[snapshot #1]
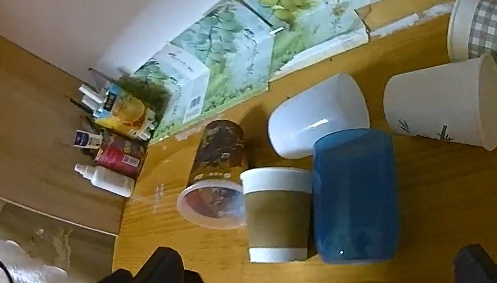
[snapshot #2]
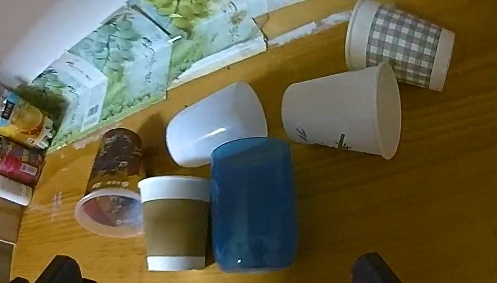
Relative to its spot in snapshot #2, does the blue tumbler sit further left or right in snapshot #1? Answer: right
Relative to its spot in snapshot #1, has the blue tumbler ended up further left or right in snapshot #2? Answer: left
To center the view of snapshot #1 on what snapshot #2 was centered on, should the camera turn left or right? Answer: right
